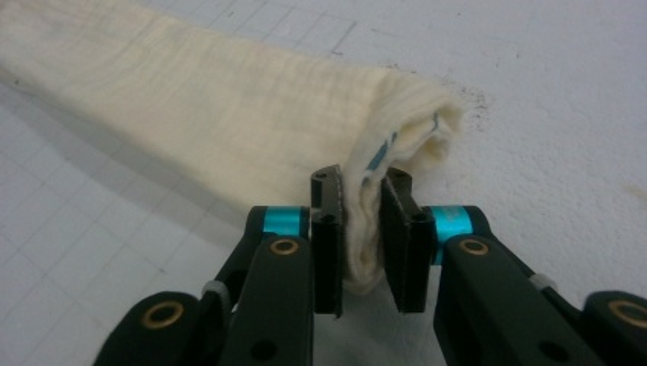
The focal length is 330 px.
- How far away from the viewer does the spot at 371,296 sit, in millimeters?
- Estimated at 91 mm.
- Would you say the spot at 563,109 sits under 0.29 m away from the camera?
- Yes
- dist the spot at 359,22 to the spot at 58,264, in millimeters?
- Somewhere around 167 mm.
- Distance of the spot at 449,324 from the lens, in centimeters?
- 6.4 cm or so.
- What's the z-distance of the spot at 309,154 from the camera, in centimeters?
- Close to 11.0 cm.
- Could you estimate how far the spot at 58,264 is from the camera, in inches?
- Looks like 4.8 in.
